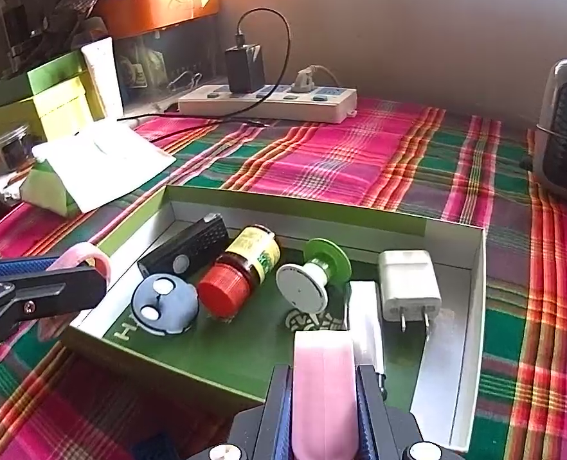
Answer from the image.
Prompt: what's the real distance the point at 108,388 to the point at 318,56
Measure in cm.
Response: 59.5 cm.

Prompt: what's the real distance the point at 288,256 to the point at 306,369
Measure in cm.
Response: 16.8 cm.

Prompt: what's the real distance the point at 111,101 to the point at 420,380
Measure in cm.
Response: 64.8 cm.

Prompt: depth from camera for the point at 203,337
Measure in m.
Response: 0.223 m.

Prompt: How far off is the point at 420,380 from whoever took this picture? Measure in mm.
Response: 183 mm.

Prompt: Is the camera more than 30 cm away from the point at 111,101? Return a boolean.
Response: True

